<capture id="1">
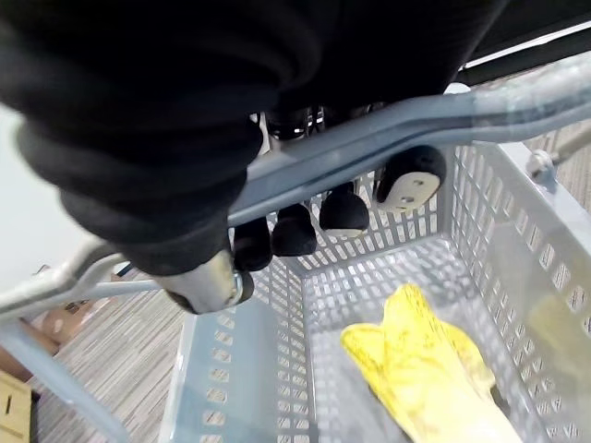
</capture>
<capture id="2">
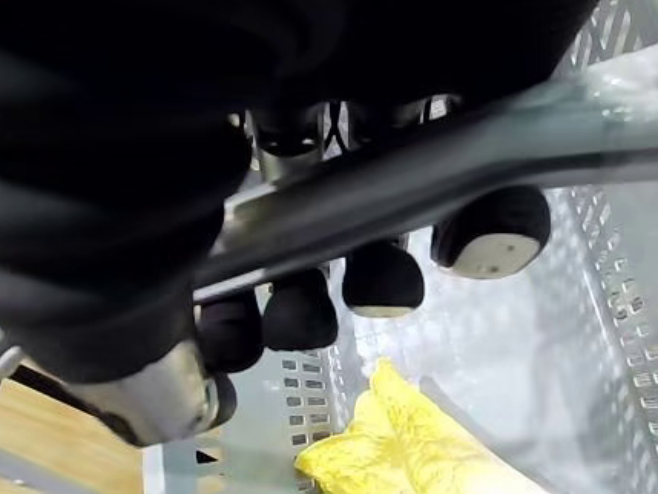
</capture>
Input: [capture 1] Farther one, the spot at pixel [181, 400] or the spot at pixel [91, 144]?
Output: the spot at pixel [181, 400]
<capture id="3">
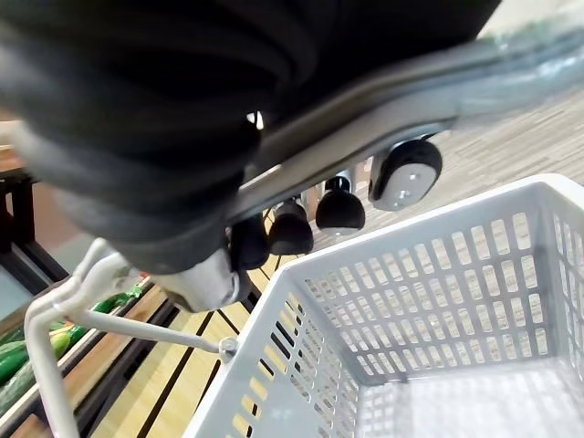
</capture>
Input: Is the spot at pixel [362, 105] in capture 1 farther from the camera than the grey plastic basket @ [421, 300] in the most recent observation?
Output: no
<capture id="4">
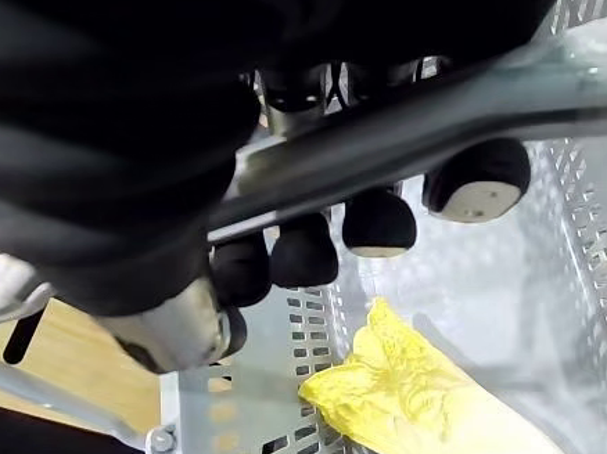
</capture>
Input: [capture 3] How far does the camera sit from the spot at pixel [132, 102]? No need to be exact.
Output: about 0.04 metres
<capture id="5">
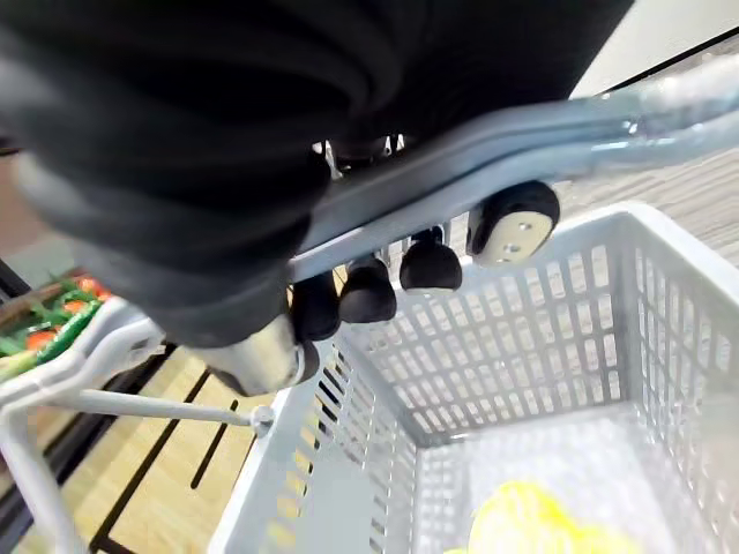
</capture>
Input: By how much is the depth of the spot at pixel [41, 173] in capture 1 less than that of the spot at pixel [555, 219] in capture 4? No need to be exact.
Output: 0.27 metres
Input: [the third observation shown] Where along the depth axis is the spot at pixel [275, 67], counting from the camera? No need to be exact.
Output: about 0.05 metres
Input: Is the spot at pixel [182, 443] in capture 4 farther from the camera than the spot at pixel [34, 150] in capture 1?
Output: yes
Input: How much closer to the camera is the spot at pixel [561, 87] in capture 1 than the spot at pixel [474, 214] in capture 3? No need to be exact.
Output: 0.17 metres
